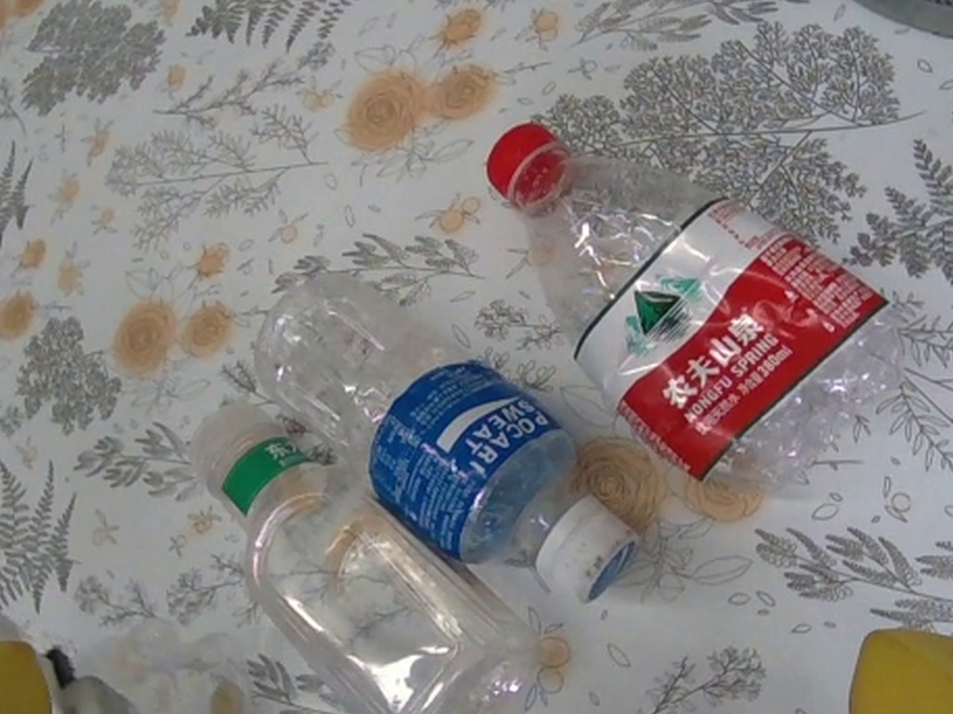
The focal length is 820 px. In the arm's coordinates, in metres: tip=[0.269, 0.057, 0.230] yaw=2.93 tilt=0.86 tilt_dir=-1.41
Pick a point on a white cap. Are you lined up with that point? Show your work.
White cap: at (589, 544)
Going straight down, the gripper lands at: (695, 661)
Error right in the image ≈ -0.023 m
Error up in the image ≈ 0.036 m
Image right, in the arm's axes = (cos(yaw), sin(yaw)) = (cos(2.93), sin(2.93)) = (-0.978, 0.210)
Image up, in the arm's axes = (-sin(yaw), cos(yaw)) = (-0.210, -0.978)
Move = error right × image right + error up × image up = -0.023 × (-0.978, 0.210) + 0.036 × (-0.210, -0.978) = (0.015, -0.040) m
New position = tip + move = (0.269, 0.057) + (0.015, -0.040) = (0.284, 0.017) m
Distance to move = √(0.015² + (-0.040)²) = 0.043 m
Lined up (within 0.02 m)? 0.043 ≥ 0.02, so no
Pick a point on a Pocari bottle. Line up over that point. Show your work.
Pocari bottle: at (469, 459)
Going straight down, the gripper lands at: (695, 661)
Error right in the image ≈ -0.057 m
Error up in the image ≈ 0.065 m
Image right, in the arm's axes = (cos(yaw), sin(yaw)) = (cos(2.93), sin(2.93)) = (-0.978, 0.210)
Image up, in the arm's axes = (-sin(yaw), cos(yaw)) = (-0.210, -0.978)
Move = error right × image right + error up × image up = -0.057 × (-0.978, 0.210) + 0.065 × (-0.210, -0.978) = (0.042, -0.076) m
New position = tip + move = (0.269, 0.057) + (0.042, -0.076) = (0.311, -0.019) m
Distance to move = √(0.042² + (-0.076)²) = 0.087 m
Lined up already (within 0.02 m)? 0.087 ≥ 0.02, so no
